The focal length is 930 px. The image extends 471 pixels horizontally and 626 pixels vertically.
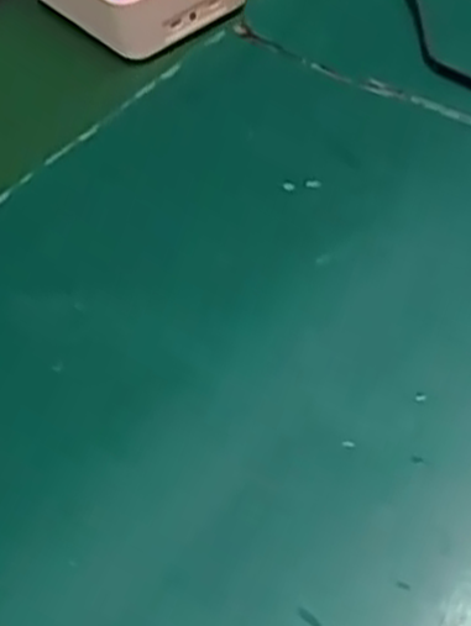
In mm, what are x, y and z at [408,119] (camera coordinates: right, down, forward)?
(93, -103, 504)

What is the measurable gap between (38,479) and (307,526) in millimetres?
111

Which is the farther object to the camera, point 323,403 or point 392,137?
point 392,137

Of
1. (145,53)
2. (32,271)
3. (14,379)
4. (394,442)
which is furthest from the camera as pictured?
(145,53)

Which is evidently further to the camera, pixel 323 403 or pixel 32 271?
pixel 32 271

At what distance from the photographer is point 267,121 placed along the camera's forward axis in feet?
1.70

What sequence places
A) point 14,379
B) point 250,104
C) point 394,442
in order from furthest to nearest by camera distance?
1. point 250,104
2. point 14,379
3. point 394,442

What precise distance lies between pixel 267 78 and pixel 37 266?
0.18 m

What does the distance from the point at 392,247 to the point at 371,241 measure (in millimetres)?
11

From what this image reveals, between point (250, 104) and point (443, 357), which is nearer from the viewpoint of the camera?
point (443, 357)

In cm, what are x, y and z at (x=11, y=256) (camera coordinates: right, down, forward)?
(-11.0, -2.7, 46.2)

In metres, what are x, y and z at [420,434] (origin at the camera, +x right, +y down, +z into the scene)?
(0.074, 0.049, 0.367)

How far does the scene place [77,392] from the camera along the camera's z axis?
0.40 m

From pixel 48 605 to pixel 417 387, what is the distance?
6.71 inches

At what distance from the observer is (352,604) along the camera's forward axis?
321mm

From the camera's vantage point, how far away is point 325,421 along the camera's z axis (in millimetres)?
376

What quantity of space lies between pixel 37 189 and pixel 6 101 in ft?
0.66

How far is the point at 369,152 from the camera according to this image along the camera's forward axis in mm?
489

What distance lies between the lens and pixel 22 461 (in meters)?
0.38

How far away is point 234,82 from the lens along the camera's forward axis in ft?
1.78

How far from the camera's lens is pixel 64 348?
0.42 meters

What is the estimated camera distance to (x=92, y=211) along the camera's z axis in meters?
0.48

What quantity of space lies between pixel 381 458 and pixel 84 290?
0.16 meters
